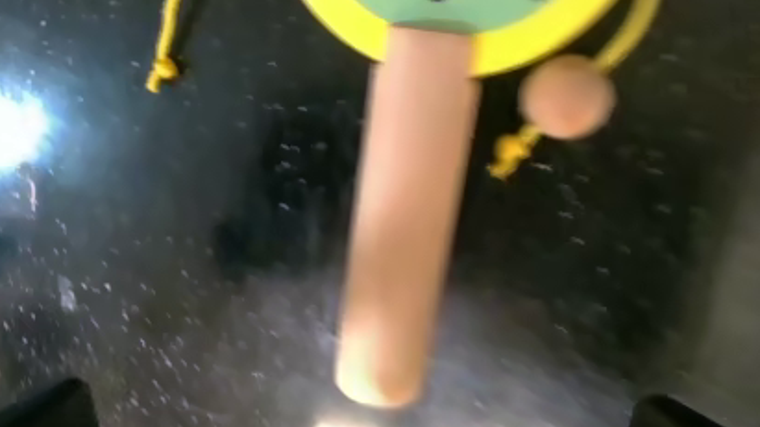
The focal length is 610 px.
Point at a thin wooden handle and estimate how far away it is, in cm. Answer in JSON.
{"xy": [422, 100], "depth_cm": 7.9}
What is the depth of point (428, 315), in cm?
9.2
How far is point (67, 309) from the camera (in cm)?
11.9
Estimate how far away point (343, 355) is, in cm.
9.5
